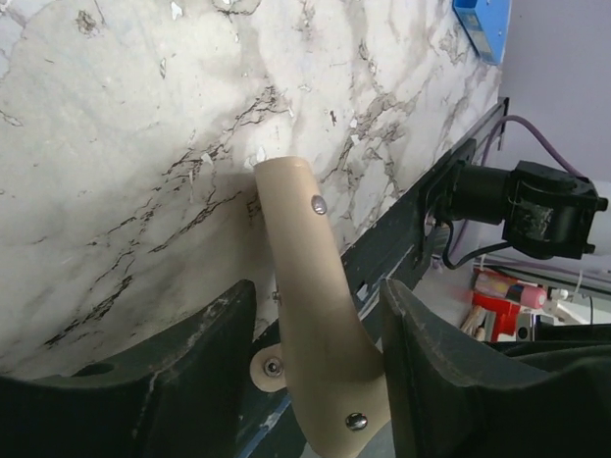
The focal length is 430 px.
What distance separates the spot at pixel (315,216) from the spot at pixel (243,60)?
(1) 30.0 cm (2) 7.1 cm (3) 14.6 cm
(2) 7.1 cm

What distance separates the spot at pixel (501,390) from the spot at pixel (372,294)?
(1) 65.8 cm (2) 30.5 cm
(2) 30.5 cm

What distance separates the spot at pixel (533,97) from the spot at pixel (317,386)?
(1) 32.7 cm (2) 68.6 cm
(2) 68.6 cm

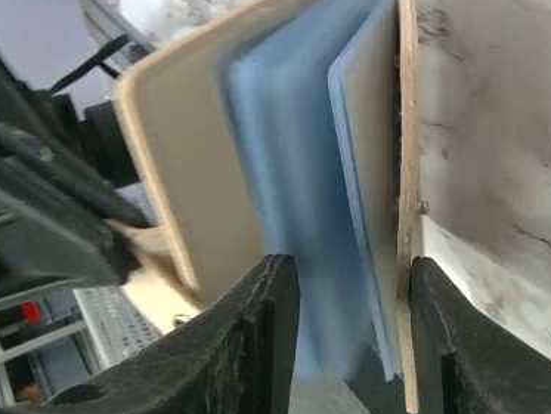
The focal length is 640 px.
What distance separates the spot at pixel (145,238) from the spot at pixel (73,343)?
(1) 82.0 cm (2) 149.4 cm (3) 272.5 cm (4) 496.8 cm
(3) 272.5 cm

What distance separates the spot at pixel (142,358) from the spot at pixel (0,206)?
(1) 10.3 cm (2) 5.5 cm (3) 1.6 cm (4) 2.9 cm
(1) 10.3 cm

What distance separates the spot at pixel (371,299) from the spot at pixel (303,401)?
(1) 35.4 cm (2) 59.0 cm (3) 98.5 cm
(1) 35.4 cm

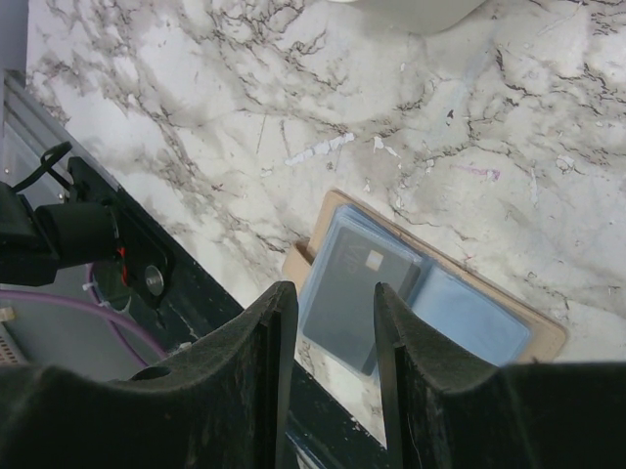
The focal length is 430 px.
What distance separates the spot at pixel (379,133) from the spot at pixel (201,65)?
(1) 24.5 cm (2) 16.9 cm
(2) 16.9 cm

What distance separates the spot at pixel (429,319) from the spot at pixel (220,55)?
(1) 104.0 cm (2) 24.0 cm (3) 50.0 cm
(2) 24.0 cm

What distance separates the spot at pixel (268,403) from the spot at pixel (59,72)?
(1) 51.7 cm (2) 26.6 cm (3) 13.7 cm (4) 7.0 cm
(1) 51.7 cm

